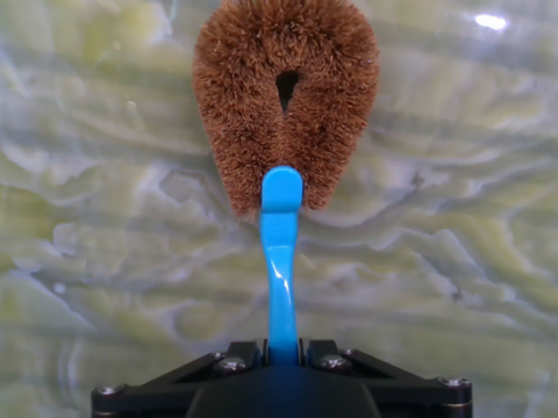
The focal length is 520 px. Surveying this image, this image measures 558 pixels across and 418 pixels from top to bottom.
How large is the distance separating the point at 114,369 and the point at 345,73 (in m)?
0.24

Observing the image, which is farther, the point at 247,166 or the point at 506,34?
the point at 506,34

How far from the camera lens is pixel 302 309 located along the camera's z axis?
0.31 m

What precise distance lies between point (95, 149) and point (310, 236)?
0.398ft

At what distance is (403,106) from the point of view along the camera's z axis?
260 millimetres

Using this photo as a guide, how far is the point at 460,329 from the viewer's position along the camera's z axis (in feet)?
1.06

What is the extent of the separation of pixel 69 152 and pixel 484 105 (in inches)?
8.25

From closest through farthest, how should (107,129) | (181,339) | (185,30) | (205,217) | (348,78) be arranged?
(348,78) → (185,30) → (107,129) → (205,217) → (181,339)

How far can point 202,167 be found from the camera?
273mm

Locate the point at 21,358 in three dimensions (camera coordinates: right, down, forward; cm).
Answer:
(-15.6, 9.1, 32.5)

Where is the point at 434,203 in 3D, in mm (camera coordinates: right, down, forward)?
(85, -3, 285)

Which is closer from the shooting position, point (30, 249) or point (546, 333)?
point (30, 249)

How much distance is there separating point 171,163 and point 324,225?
0.09 m

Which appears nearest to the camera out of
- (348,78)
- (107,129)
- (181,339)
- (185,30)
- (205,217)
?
(348,78)

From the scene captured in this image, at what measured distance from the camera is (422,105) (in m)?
0.26

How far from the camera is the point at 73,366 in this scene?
329 millimetres

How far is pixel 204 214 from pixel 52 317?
11.3cm

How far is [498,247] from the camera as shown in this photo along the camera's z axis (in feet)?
0.98

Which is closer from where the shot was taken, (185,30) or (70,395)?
(185,30)

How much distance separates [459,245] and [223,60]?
7.05 inches

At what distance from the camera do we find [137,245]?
0.959 feet

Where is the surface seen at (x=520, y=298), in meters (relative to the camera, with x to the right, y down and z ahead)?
(0.145, 0.054, 0.315)

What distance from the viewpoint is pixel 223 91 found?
194 millimetres
